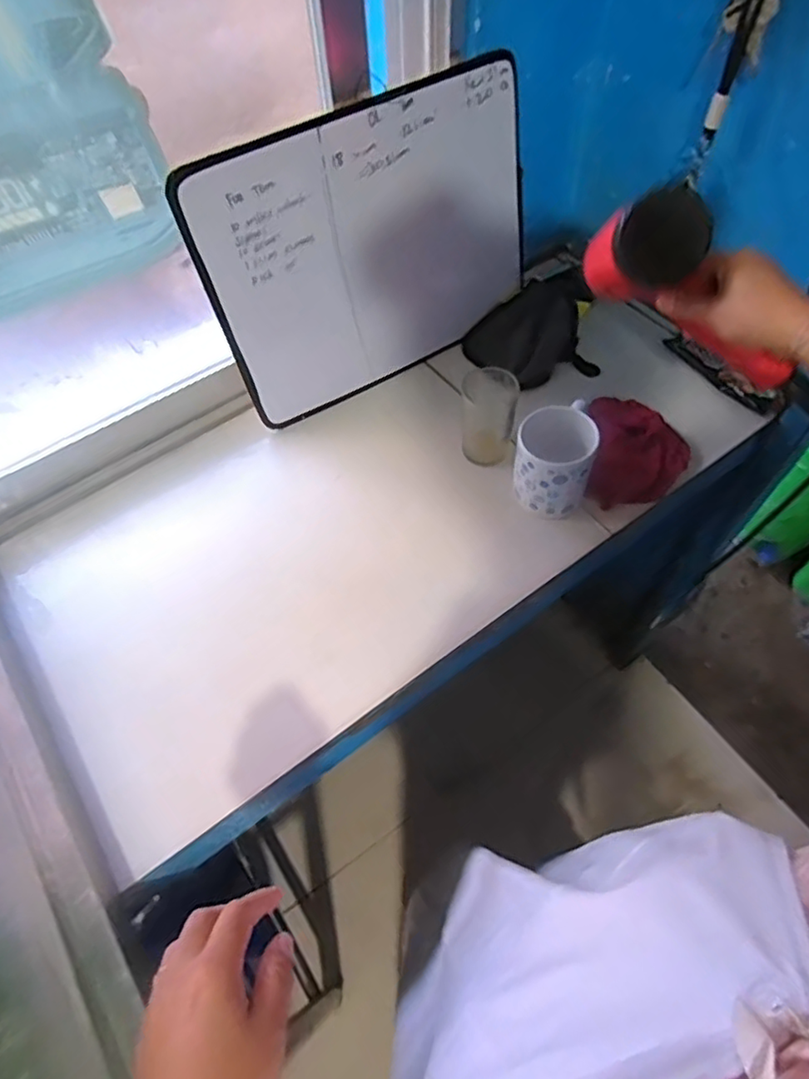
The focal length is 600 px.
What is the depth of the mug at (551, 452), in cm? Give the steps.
Edges: (556, 405), (556, 519)
Actual size ≈ 12.5 cm
Size in pixels = 519 - 405 = 114 px
Distance from the camera = focal length * actual size / size in pixels = 600 * 12.5 / 114 = 65.8 cm
